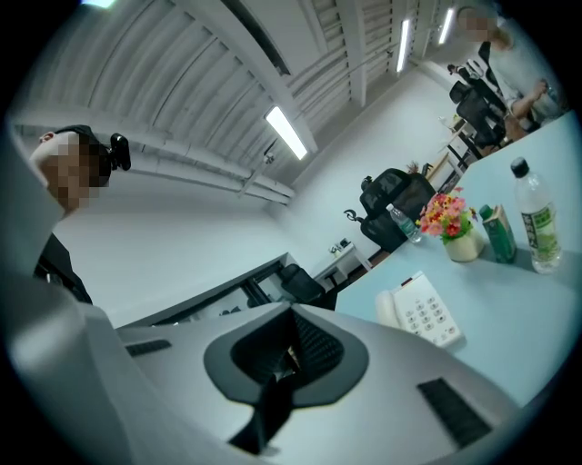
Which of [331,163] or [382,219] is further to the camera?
[331,163]

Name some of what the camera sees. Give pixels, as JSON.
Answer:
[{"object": "telephone", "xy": [427, 316]}]

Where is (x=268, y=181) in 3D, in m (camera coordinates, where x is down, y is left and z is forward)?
(-0.919, 0.403, 2.377)

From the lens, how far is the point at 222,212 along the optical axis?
2145 mm

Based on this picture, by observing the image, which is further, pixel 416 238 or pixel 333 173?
pixel 333 173

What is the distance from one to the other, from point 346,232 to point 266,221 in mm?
1831

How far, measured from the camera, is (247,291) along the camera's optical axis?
182.7 cm

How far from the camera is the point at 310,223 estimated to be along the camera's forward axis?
3310 millimetres

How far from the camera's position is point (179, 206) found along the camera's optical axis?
1.514 metres

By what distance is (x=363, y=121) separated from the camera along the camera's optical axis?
2607mm

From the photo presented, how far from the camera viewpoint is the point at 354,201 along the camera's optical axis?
2.872 meters

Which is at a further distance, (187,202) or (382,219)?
(187,202)

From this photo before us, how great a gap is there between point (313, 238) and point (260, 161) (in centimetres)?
209.4

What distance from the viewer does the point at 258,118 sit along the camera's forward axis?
5.850 ft

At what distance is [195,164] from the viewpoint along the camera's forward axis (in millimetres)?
1408

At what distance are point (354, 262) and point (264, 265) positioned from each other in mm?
2151

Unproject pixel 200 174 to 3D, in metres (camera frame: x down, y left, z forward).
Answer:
(-0.670, 1.059, 1.371)

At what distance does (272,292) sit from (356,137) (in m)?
3.818
